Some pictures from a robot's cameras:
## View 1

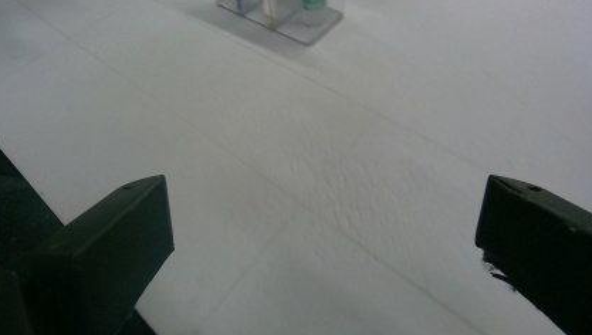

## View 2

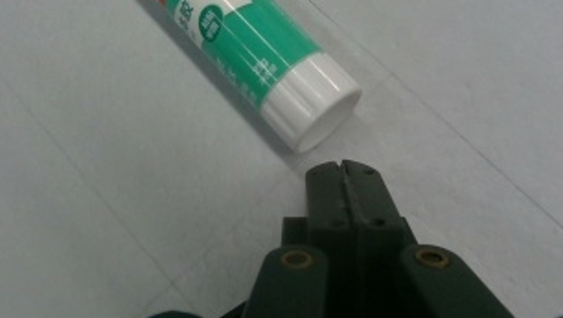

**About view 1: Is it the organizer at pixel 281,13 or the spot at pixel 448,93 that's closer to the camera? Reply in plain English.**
The spot at pixel 448,93 is closer to the camera.

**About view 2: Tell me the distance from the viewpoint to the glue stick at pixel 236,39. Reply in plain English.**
Roughly 10.7 cm.

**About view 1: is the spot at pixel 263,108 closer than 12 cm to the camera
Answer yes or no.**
no

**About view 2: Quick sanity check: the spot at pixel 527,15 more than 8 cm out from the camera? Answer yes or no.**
yes

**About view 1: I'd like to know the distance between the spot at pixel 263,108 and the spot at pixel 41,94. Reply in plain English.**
About 20.5 cm.

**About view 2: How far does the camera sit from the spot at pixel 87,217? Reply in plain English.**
12.9 cm from the camera.

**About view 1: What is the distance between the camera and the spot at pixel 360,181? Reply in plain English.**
Roughly 20.6 cm.

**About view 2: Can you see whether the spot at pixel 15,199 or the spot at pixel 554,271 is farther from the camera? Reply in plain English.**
The spot at pixel 15,199 is more distant.

